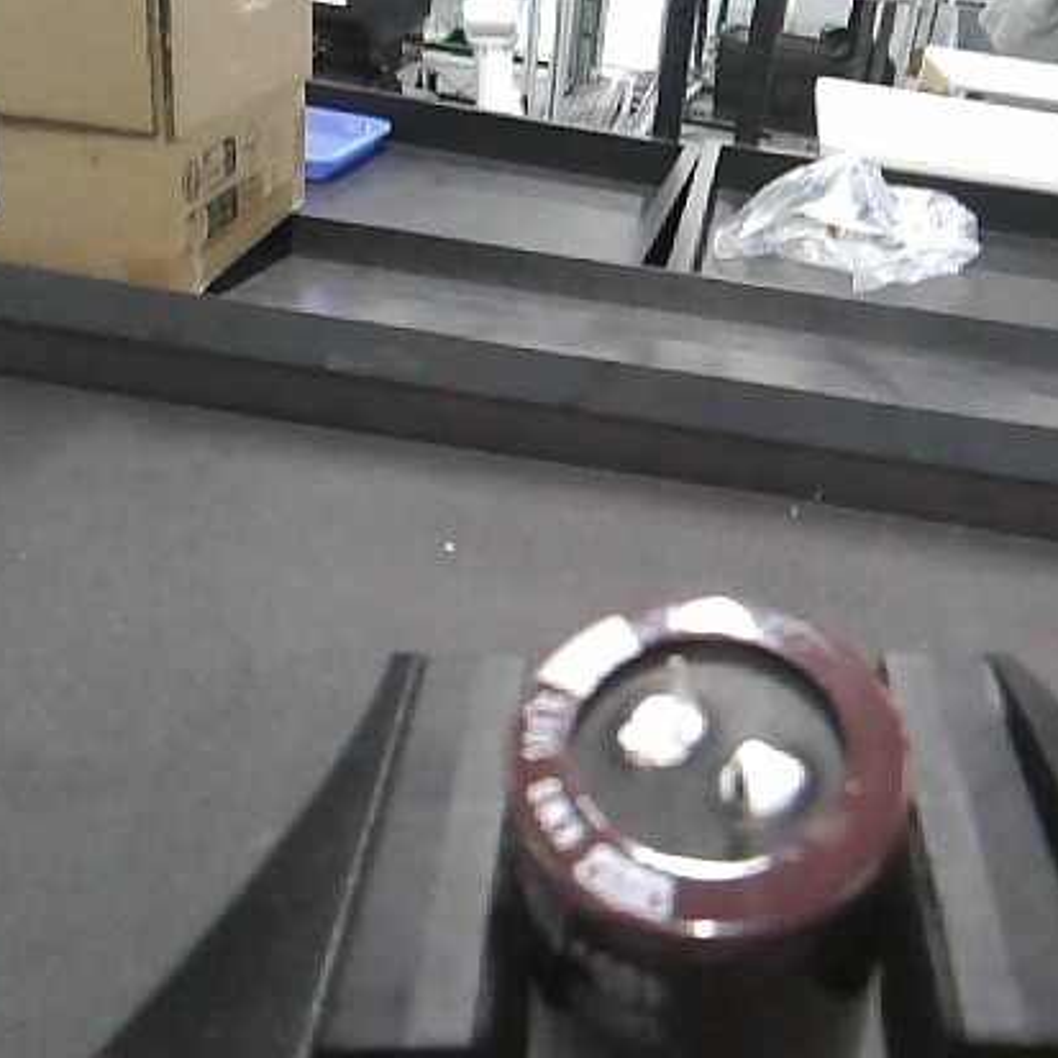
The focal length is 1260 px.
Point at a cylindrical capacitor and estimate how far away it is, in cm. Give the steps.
Location: (710, 800)
Endpoints: (513, 827), (903, 827)
Size in pixels = 903 - 513 = 390 px
Actual size: about 2.7 cm
Distance = focal length * actual size / size in pixels = 1260 * 2.7 / 390 = 8.7 cm
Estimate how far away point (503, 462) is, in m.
0.779
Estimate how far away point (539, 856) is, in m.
0.086
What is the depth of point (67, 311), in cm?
77.1
